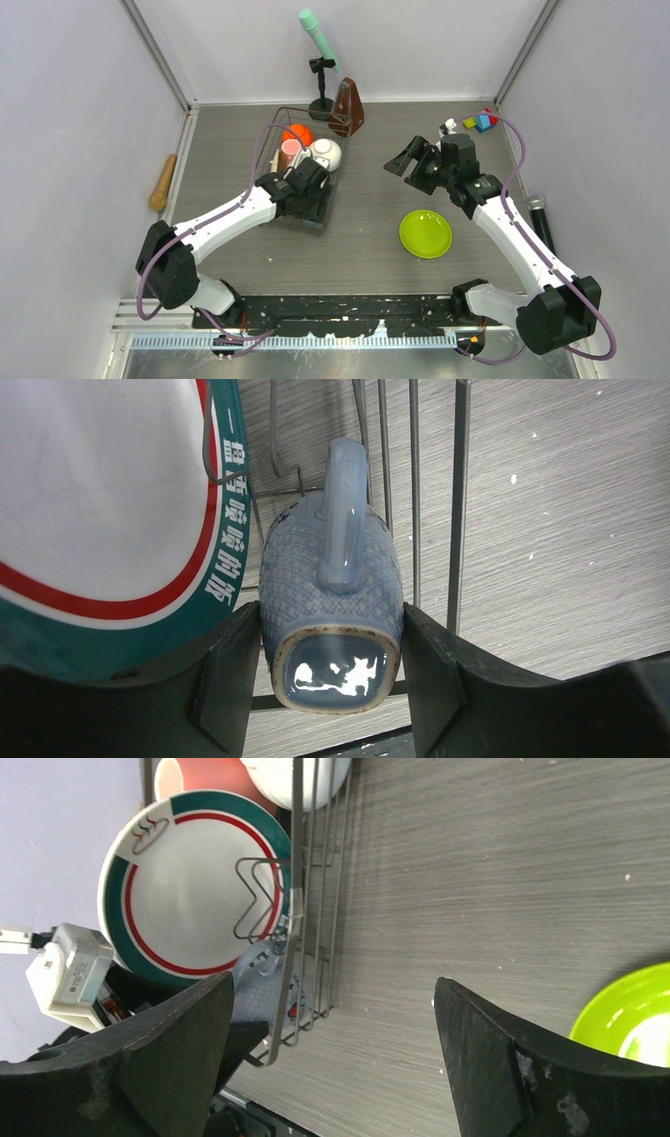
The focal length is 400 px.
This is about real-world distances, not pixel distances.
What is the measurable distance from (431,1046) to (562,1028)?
0.374ft

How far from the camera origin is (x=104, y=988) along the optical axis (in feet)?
0.95

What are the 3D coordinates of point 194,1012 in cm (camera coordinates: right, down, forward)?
(-3.9, 1.8, 11.2)

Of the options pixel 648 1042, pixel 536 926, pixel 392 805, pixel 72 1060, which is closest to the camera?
pixel 72 1060

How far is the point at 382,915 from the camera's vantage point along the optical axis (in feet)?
1.26

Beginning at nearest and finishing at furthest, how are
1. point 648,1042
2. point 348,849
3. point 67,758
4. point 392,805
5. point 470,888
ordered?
point 648,1042 → point 470,888 → point 392,805 → point 348,849 → point 67,758

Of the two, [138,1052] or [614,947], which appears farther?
[614,947]

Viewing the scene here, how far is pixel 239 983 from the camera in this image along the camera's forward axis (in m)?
0.36

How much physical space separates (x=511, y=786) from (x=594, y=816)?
6.1 centimetres

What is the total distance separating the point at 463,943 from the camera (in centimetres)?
33.0

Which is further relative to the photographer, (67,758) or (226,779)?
(67,758)

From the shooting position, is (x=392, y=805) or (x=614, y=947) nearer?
(x=614, y=947)

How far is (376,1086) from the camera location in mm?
419

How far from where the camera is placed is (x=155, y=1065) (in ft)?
0.29

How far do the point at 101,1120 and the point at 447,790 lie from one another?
0.33 meters

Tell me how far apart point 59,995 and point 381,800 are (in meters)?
0.29

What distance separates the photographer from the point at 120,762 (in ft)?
2.51

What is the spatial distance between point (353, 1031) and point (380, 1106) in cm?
8.0

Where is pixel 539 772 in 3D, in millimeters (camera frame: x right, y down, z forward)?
(142, -122, 273)

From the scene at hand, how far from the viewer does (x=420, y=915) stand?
14.01 inches

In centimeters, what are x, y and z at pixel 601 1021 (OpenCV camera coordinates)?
(17.2, 4.8, 25.7)

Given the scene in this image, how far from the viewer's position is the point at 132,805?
788mm

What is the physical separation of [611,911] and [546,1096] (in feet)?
0.78
